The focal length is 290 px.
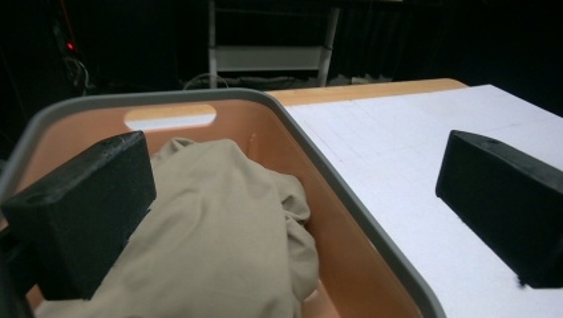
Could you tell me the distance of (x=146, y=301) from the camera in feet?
0.470

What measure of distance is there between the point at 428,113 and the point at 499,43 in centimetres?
98.3

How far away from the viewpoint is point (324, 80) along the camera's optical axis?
6.044 ft

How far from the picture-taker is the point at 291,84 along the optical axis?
73.38 inches

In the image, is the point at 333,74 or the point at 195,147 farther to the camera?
the point at 333,74

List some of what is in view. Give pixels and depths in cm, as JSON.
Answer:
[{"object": "beige cloth", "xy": [219, 232], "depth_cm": 17.1}, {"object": "basket", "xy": [332, 192], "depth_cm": 20.3}]

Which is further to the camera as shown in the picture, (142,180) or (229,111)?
(229,111)

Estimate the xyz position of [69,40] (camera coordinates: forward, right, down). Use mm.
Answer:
(1382, -1025, -577)

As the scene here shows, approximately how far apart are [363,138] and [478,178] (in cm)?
35.0

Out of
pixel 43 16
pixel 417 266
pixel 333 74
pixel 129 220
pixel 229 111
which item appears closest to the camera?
pixel 129 220

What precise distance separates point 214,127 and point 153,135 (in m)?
0.060

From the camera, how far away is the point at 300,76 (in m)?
1.841

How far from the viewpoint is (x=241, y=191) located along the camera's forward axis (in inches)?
7.88

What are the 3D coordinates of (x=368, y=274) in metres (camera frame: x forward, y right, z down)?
(0.174, 0.052, 0.070)

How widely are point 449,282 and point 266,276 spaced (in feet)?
0.580

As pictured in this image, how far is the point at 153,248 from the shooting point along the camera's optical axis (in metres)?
0.160

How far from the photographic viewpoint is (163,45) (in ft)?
4.747

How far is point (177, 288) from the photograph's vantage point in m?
0.147
